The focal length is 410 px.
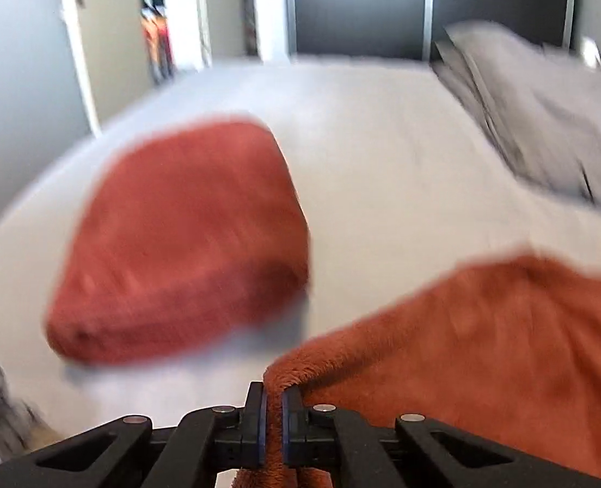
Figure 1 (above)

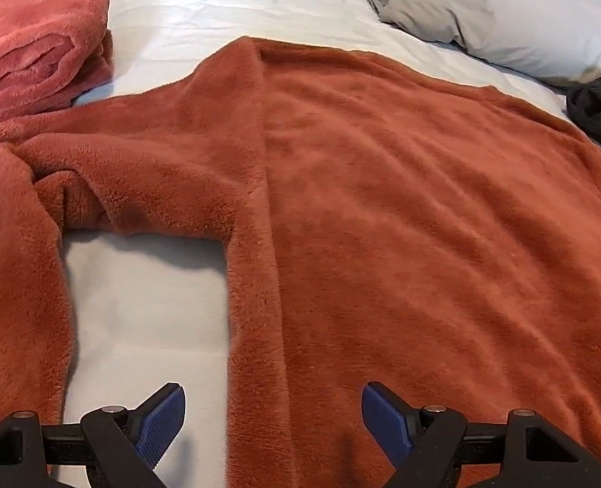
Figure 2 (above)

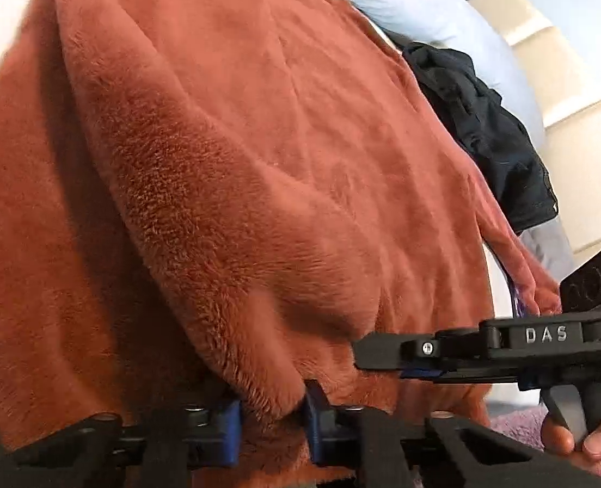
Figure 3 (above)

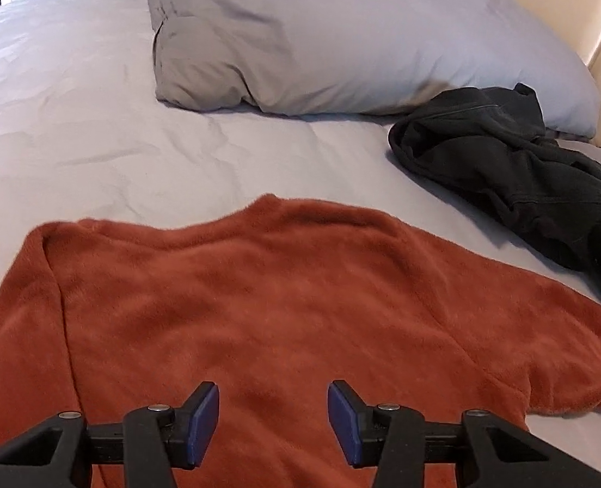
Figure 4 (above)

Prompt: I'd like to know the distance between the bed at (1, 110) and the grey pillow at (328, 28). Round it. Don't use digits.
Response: Fifty-one centimetres.

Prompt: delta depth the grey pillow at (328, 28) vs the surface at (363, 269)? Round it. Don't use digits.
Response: Twenty centimetres.

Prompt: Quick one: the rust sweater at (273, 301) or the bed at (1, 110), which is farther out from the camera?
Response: The bed.

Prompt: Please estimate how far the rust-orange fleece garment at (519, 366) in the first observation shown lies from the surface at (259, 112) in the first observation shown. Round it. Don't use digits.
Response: Seventy-three centimetres.

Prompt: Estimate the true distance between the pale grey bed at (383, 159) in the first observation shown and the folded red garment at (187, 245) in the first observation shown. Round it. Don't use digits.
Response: Forty-four centimetres.

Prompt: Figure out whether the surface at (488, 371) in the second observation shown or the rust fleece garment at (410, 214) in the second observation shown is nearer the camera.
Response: The surface at (488, 371) in the second observation shown.

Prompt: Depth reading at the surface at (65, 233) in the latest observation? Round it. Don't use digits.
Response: Thirty-one centimetres.

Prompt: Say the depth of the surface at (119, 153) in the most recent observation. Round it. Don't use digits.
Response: Forty-four centimetres.

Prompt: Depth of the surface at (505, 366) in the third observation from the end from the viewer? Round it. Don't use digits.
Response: Twenty-one centimetres.

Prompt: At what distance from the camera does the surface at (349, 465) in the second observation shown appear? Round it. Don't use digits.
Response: Seventeen centimetres.

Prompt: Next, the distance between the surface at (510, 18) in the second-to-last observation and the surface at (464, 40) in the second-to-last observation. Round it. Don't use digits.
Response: Ninety-three centimetres.

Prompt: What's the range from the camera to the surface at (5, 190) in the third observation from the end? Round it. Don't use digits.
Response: Twenty centimetres.

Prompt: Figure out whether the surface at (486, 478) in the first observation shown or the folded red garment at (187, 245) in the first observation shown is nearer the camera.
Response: The surface at (486, 478) in the first observation shown.

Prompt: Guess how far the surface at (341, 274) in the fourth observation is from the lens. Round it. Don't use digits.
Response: Thirty-six centimetres.

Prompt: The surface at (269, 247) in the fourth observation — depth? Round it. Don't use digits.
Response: Thirty-six centimetres.

